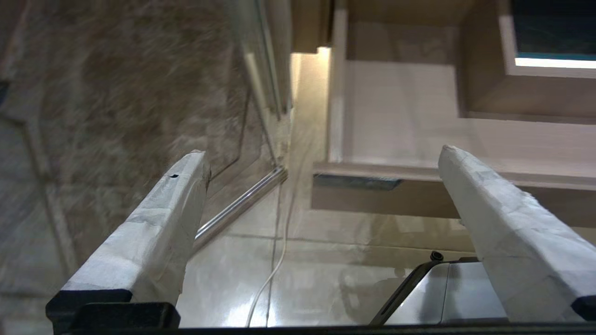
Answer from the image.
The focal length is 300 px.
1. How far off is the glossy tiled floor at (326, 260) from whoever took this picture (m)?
Maybe 0.680 m.
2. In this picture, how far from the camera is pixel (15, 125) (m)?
About 0.762 m from the camera.
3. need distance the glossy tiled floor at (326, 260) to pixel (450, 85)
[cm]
About 43.4 cm apart.
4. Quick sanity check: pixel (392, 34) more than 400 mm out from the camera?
Yes
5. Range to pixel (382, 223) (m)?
0.703 m from the camera.
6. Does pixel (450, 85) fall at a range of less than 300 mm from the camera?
No
